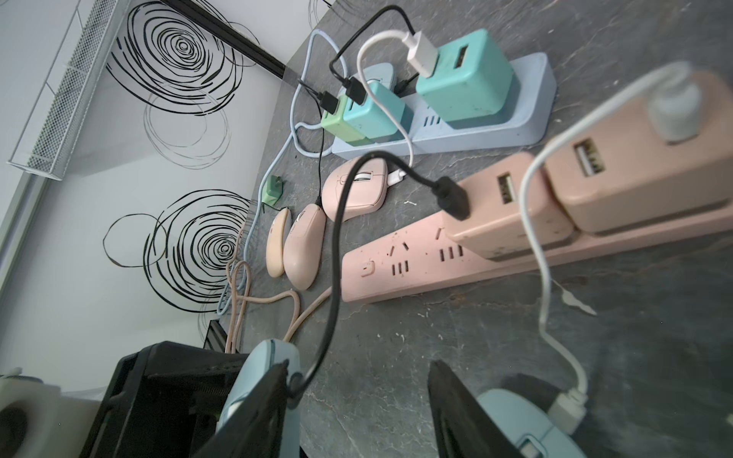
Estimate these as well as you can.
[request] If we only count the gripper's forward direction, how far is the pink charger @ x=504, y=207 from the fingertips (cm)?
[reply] 2.8 cm in the pointing direction.
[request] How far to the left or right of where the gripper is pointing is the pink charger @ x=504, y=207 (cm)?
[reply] 5.4 cm right or so.
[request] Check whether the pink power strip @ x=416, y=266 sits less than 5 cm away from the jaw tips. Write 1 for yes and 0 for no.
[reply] 0
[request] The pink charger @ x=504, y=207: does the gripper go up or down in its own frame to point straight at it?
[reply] Move the gripper up.
